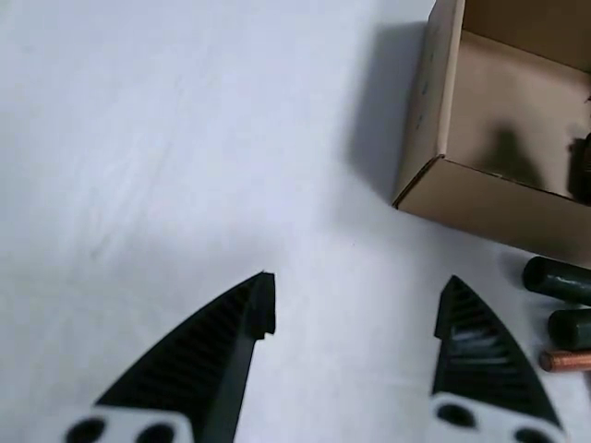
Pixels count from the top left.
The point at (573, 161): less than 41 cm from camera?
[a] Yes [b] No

[a]

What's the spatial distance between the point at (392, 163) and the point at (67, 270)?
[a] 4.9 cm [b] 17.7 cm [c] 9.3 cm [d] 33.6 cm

[b]

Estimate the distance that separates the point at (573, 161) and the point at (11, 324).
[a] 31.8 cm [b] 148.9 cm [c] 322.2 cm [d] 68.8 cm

[a]

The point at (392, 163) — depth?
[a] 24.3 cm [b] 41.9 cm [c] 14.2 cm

[a]

